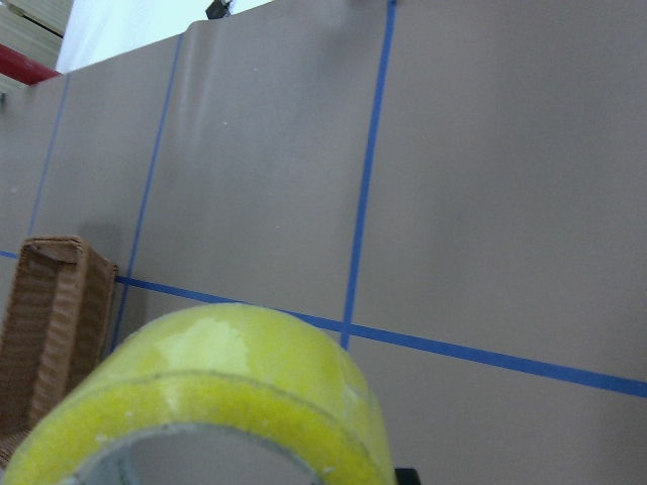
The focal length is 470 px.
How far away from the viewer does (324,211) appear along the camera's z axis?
0.51 m

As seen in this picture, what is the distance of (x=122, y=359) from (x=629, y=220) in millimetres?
351

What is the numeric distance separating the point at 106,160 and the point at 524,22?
29.52 inches

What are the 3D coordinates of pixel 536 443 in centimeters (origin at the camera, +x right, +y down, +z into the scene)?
(15.4, 14.6, 33.6)

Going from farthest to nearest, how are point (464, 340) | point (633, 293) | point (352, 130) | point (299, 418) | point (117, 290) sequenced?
point (117, 290) > point (352, 130) > point (464, 340) > point (633, 293) > point (299, 418)

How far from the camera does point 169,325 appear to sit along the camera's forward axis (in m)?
0.11

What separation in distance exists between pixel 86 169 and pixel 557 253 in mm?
877

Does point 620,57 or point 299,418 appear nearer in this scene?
point 299,418

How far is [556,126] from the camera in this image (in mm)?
378

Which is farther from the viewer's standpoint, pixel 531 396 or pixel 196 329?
pixel 531 396

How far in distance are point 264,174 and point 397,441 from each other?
1.138ft

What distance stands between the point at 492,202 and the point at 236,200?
1.106 feet

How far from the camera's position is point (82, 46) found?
3.705 feet

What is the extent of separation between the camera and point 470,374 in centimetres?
37.6

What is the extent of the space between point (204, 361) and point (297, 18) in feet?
1.99

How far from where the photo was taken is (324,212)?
512mm

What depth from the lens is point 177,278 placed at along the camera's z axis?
657 mm

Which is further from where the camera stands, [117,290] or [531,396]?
[117,290]

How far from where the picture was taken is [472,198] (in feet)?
1.34

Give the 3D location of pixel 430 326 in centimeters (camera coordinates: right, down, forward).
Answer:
(9.3, 7.5, 40.7)

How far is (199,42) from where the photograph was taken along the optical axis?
74.7cm

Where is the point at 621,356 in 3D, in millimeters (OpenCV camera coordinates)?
(203, 79, 317)

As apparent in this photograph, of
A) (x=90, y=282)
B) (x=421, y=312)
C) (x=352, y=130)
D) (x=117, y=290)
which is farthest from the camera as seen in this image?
(x=117, y=290)
